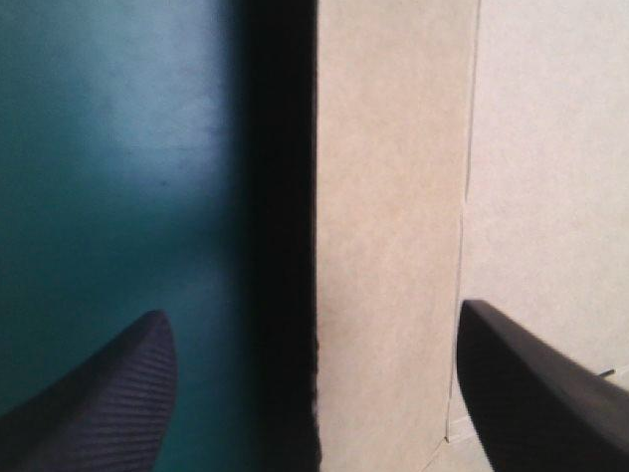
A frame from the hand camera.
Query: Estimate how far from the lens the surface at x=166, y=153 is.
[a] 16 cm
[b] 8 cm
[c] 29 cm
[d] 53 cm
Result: a
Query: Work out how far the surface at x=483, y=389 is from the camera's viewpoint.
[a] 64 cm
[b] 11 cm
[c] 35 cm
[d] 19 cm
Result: b
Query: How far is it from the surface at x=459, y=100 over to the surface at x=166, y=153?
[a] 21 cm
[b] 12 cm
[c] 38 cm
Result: b
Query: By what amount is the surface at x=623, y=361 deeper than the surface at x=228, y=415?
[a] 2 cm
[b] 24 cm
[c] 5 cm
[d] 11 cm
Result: d
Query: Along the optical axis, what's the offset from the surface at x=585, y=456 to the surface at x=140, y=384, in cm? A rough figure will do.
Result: 3 cm.
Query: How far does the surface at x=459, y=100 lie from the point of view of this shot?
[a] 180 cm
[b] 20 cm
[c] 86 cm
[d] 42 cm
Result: b
